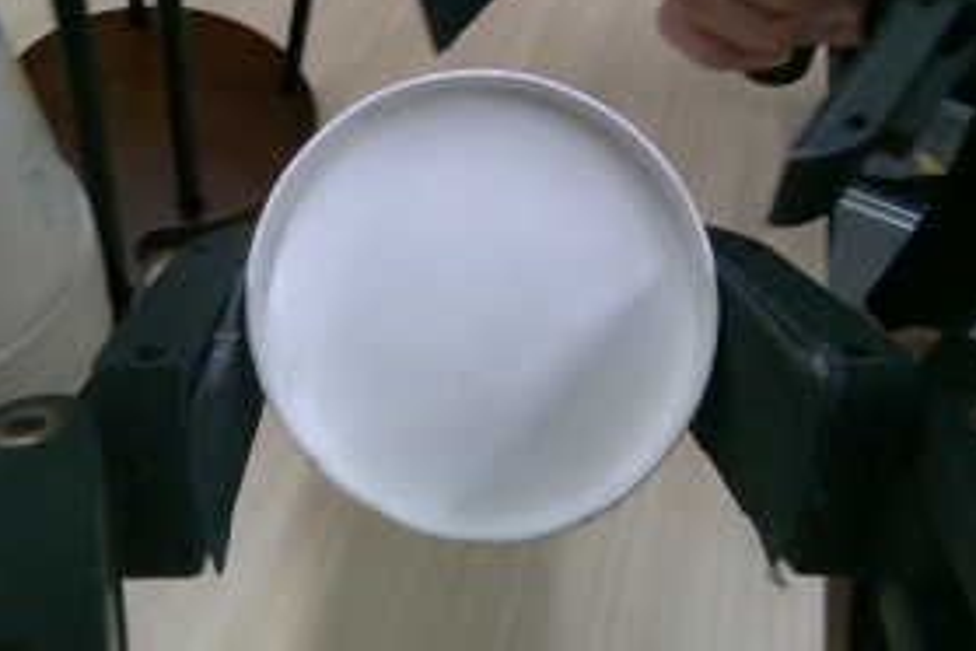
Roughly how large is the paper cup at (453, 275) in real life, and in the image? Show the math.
Actual span: about 5.1 cm
Opposite edges: (316, 138), (650, 472)
Span in the image = sqrt((650 - 316)^2 + (472 - 138)^2) = 472 px
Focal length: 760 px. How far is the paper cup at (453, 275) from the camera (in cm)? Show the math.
Depth = focal length * actual span / span in the image = 760 * 5.1 / 472 = 8.2 cm
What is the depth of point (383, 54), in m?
0.315
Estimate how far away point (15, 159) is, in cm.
13.5
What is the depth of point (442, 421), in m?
0.083
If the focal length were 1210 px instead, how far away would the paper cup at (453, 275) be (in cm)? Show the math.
Depth = focal length * actual span / span in the image = 1210 * 5.1 / 472 = 13.1 cm
